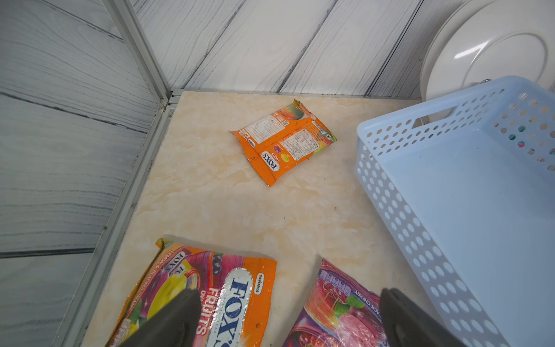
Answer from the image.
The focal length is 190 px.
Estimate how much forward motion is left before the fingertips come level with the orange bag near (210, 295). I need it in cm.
~8.3 centimeters
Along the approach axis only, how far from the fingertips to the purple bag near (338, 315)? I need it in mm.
~75 millimeters
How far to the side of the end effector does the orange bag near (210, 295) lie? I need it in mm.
85 millimeters left
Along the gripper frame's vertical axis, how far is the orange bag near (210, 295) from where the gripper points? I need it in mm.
122 millimeters down
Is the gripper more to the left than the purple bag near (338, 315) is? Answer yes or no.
yes
